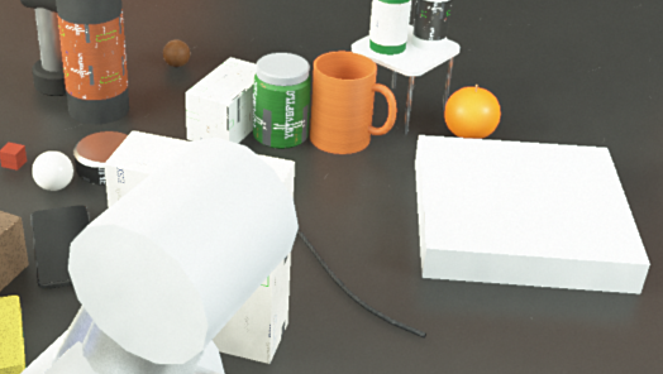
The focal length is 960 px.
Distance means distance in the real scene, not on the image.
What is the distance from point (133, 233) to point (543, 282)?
0.710 m

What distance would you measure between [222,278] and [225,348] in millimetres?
490

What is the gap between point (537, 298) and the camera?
1104 mm

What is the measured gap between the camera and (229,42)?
5.241 ft

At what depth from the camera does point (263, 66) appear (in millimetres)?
1289

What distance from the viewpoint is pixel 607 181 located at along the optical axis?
1231mm

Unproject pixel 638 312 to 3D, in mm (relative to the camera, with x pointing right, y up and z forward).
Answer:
(342, -141, 1095)

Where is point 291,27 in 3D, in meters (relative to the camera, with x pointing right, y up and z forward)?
(-0.069, 0.276, 1.657)

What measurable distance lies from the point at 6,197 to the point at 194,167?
726mm

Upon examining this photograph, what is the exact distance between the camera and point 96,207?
119.6cm

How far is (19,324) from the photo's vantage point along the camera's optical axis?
97.9cm

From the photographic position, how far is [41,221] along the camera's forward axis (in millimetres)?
1153

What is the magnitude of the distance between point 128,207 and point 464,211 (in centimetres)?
69.0

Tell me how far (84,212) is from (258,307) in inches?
13.10

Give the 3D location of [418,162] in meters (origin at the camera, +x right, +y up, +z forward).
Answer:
(0.114, 0.033, 1.282)

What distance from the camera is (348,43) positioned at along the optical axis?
63.63 inches

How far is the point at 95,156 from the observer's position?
48.42 inches
